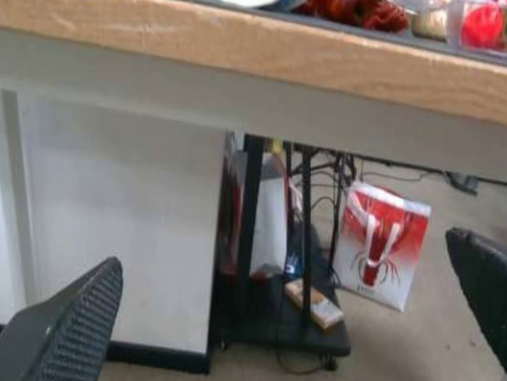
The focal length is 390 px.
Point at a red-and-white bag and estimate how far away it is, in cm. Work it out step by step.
Location: (383, 246)
Opposite edges: (338, 234), (419, 256)
Size in the image = √((419 - 338)² + (256 - 234)²) = 84 px
True size ≈ 28.4 cm
Distance from the camera = focal length × true size / size in the image = 390 × 28.4 / 84 = 131.9 cm
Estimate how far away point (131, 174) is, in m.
0.875
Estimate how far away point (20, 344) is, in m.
0.077
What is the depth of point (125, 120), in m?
0.839
